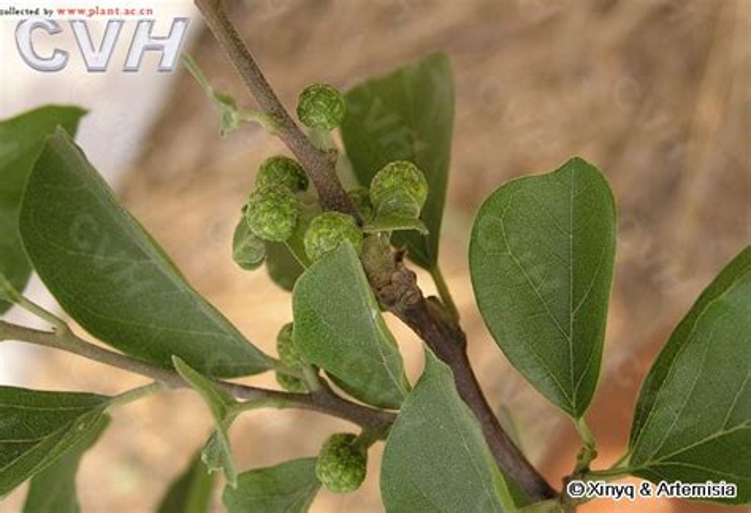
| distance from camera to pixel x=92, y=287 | 35.8 centimetres. |
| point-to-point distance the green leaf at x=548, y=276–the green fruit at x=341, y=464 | 5.3 centimetres. |
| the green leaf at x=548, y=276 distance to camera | 33.6 centimetres. |
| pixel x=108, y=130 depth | 43.6 centimetres. |
